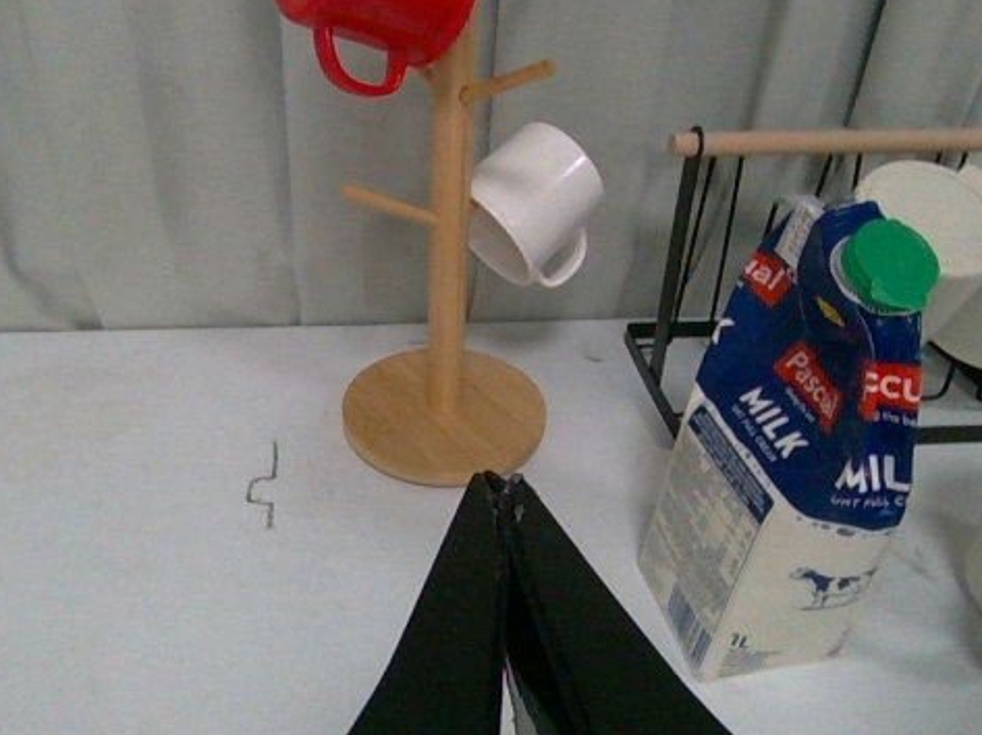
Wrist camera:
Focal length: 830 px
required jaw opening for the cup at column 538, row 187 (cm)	6.7
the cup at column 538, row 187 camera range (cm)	44.4
